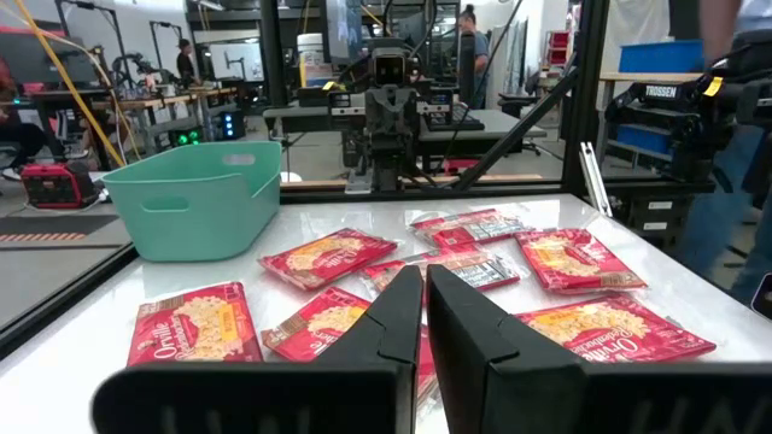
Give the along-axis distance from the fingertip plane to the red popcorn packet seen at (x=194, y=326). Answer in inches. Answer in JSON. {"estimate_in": 8.5}
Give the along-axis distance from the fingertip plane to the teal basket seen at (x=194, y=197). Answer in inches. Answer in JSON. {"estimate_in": 14.2}
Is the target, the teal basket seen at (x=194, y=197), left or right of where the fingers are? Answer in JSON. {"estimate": "left"}
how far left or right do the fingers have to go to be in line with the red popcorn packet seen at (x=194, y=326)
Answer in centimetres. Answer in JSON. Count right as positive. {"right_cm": -19.5}
